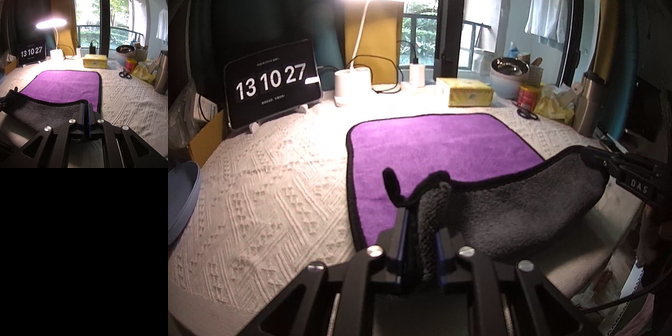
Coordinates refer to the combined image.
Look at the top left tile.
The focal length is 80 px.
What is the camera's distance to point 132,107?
185 millimetres

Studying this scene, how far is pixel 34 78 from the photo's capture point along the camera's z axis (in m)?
0.33

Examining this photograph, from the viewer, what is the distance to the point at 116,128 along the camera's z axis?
0.07m

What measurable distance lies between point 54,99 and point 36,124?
100 millimetres

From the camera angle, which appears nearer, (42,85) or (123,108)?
(123,108)

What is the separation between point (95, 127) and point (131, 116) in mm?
146

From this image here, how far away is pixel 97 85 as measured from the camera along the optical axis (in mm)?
269

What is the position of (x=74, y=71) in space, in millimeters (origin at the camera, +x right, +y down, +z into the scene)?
(-45, -56, 360)

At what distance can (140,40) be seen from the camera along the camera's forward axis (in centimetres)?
158.9

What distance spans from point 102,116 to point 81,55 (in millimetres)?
386

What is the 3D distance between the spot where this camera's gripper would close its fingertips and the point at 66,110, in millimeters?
41

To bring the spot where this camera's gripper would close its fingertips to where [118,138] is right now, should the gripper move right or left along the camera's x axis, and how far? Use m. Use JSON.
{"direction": "right", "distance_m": 0.030}

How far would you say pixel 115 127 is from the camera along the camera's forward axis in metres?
0.07

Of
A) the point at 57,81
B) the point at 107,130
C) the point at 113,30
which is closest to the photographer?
the point at 107,130

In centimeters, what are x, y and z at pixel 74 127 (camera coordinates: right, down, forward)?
(-1.0, 4.5, 7.3)

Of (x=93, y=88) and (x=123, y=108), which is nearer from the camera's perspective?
(x=123, y=108)

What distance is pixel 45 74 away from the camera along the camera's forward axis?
0.35m

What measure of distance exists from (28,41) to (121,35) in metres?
2.44

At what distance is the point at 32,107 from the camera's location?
0.15 m

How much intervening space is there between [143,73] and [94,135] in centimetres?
34.4

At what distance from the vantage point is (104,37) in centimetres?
54.3

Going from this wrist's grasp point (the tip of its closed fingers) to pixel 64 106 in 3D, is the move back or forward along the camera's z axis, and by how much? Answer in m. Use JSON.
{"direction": "forward", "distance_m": 0.019}

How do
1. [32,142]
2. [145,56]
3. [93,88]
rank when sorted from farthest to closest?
[145,56] > [93,88] > [32,142]

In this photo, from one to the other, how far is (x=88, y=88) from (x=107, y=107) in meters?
0.09

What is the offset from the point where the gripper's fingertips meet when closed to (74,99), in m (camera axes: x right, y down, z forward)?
(-0.030, 0.007, 0.091)

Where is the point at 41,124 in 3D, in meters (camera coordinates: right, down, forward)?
(-0.085, 0.081, 0.128)

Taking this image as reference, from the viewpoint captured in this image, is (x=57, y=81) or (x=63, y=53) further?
(x=63, y=53)
